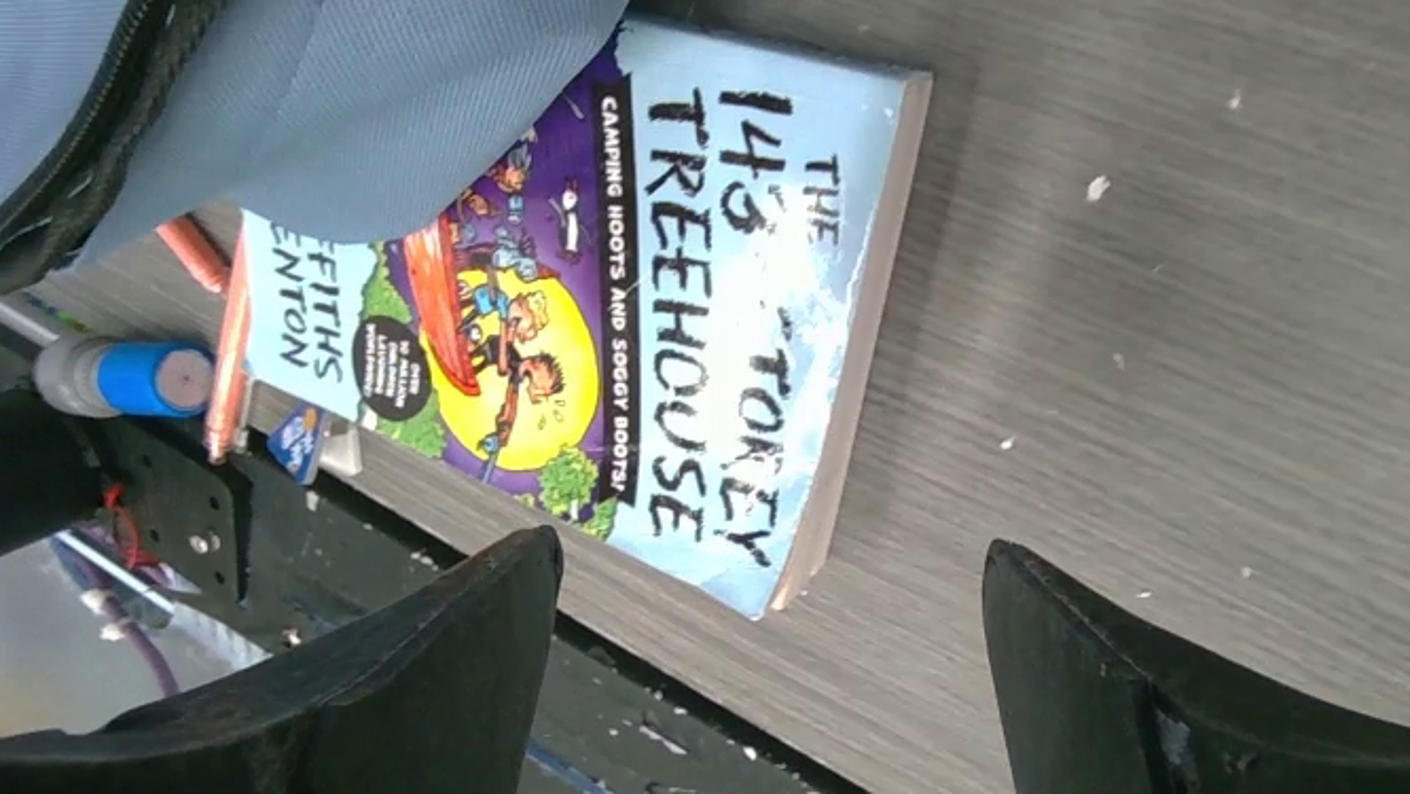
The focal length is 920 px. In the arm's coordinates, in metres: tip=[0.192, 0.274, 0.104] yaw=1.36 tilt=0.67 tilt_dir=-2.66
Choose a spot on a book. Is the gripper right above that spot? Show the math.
Book: pixel (663, 329)
Going straight down, the gripper lands at: (937, 400)
Gap right in the picture: about -0.064 m
Gap up in the picture: about 0.015 m
Picture right, in the arm's axes = (cos(yaw), sin(yaw)) = (cos(1.36), sin(1.36)) = (0.209, 0.978)
Picture up, in the arm's axes = (-sin(yaw), cos(yaw)) = (-0.978, 0.209)
Move = gap right * picture right + gap up * picture up = -0.064 * (0.209, 0.978) + 0.015 * (-0.978, 0.209) = (-0.028, -0.059) m
Goal = tip + move = (0.192, 0.274) + (-0.028, -0.059) = (0.164, 0.215) m
Length of the move = sqrt((-0.028)^2 + (-0.059)^2) = 0.065 m
Lined up (within 0.02 m)? 0.065 >= 0.02, so no
